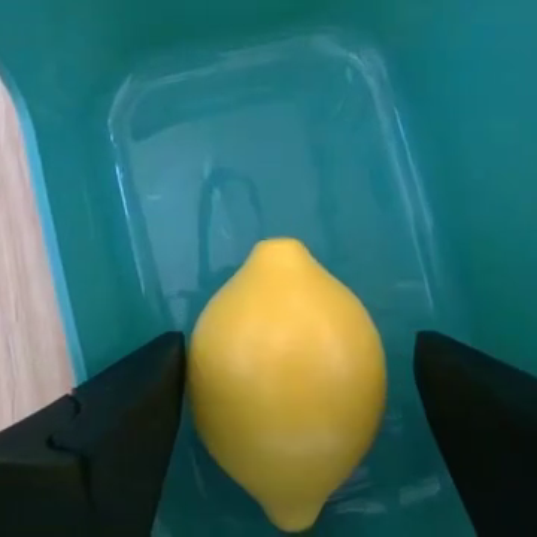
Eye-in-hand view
[request] To get the tupperware more centred, should the arm rotate the camera a bit left?
[reply] no
[request] Going to the yellow lemon after the tupperware, would the gripper head left or right?
[reply] left
[request] If the image is covered over from the bottom upward, is the tupperware hidden before the yellow lemon?
[reply] no
